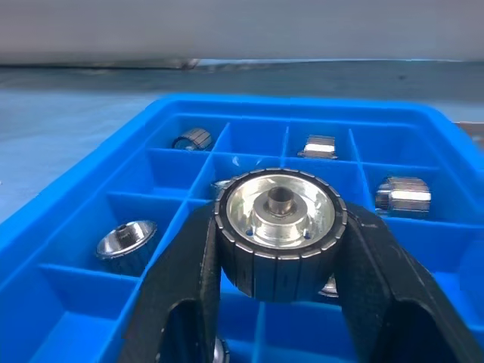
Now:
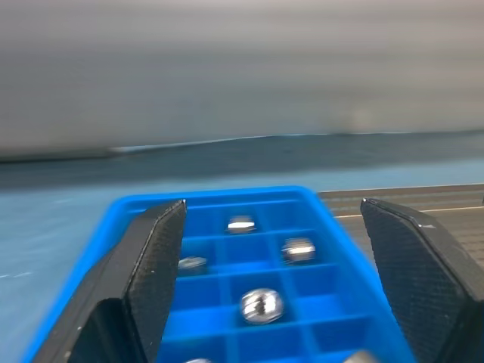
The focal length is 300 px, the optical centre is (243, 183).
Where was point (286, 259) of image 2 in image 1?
[380, 206]
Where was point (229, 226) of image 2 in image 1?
[306, 148]
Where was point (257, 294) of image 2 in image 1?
hidden
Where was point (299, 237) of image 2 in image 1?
[409, 177]
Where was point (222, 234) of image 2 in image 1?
[293, 155]
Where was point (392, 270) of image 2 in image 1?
on the gripper
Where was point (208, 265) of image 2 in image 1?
hidden
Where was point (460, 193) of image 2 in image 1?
out of view
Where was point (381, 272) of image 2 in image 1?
on the gripper
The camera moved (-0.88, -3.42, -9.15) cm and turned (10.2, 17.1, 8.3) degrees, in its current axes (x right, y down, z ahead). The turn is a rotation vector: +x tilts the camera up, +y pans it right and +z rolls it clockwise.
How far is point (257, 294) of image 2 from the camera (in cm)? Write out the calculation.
Same point in image 1: hidden, so can't triangulate
Depth ≈ 23.4 cm
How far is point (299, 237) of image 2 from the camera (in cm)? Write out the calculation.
Same point in image 1: (409, 177)
Lens distortion: small
With the camera's turn undone = (409, 177) rotated by (-10.2, -17.1, -8.3) degrees = (308, 213)
Shift in y = 213 - 237 = -24 px
Pixels from centre = 213 - 183 = 30 px
Depth = (focal length × move down - pixels from centre × move ahead) / shift = (300 × (-3.42) - 30 × (-9.15)) / (-24) = (-1026 - (-274.5)) / (-24) = -751.5 / (-24) = 31.3 cm
